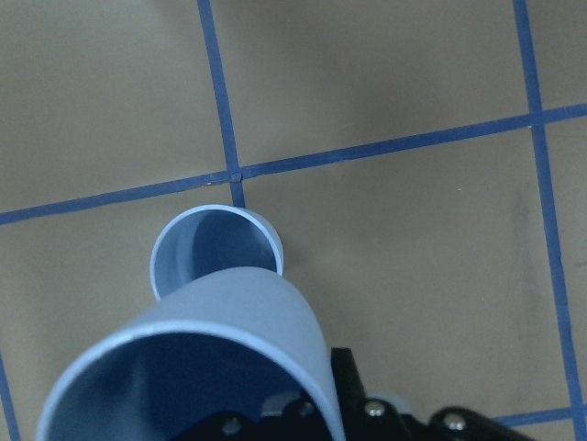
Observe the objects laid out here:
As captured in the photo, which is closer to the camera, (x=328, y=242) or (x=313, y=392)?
(x=313, y=392)

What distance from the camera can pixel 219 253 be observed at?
1.132 feet

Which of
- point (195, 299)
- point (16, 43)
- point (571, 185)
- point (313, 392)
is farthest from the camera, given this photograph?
point (16, 43)

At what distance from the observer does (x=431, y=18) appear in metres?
0.328

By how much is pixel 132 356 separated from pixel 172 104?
0.774ft

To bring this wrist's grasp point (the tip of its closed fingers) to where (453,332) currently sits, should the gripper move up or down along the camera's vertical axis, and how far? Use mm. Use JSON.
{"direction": "down", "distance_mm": 33}

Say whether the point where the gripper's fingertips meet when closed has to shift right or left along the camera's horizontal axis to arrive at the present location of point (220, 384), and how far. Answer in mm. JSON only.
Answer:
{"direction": "left", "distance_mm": 47}

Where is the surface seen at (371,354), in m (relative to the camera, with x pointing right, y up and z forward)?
(0.060, -0.113, 0.351)

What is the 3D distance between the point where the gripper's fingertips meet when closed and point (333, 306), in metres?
0.191

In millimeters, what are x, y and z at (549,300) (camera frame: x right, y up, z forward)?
(200, -66, 337)

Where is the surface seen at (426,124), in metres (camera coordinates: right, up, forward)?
(0.100, 0.073, 0.334)

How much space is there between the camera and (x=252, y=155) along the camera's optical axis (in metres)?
0.345

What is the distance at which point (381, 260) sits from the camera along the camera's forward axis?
344mm

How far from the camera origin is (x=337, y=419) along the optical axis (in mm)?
109

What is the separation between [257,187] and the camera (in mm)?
347

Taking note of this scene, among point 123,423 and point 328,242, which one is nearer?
point 123,423

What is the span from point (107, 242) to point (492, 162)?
322 mm

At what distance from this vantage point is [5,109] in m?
0.356

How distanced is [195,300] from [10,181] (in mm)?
307

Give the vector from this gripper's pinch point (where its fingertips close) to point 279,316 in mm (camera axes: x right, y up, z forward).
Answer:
(-17, 27, -17)

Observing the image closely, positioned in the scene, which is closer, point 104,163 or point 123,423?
point 123,423

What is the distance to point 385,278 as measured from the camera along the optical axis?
1.132ft

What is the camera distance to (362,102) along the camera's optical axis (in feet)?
1.102

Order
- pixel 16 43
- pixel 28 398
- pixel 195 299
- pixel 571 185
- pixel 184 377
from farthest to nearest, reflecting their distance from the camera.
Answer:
pixel 28 398, pixel 16 43, pixel 571 185, pixel 184 377, pixel 195 299

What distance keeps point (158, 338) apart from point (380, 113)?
0.786ft

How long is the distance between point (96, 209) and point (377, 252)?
0.238 meters

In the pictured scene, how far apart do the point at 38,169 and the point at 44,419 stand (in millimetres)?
296
